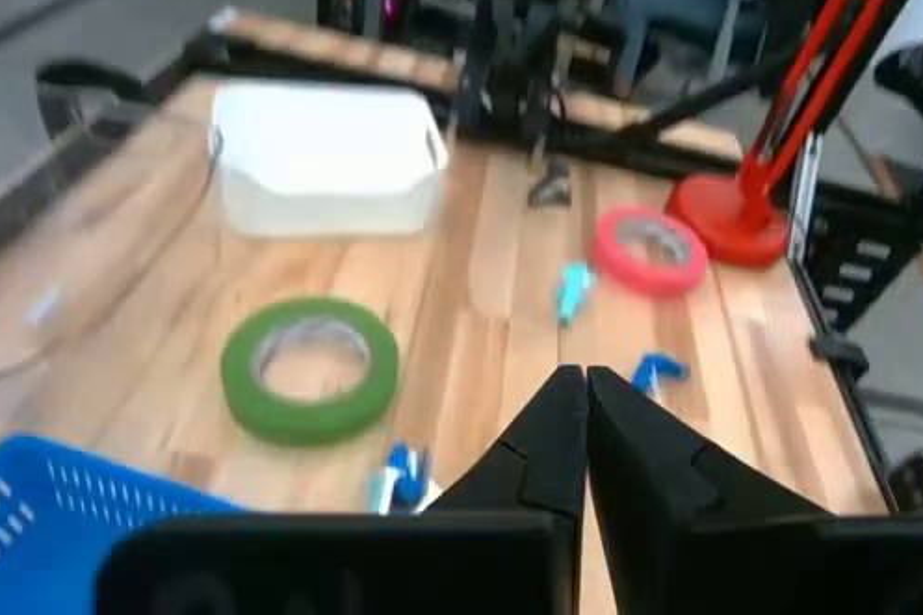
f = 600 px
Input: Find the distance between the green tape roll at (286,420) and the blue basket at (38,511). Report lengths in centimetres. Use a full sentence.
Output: Between the green tape roll at (286,420) and the blue basket at (38,511), the distance is 13.2 cm.
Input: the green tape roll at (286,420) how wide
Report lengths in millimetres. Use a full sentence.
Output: The true width of the green tape roll at (286,420) is 116 mm.
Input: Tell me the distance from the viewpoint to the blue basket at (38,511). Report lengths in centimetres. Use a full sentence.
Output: The distance from the camera to the blue basket at (38,511) is 32.4 cm.
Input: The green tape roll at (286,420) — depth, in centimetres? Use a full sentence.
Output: The range from the camera to the green tape roll at (286,420) is 38.5 cm.
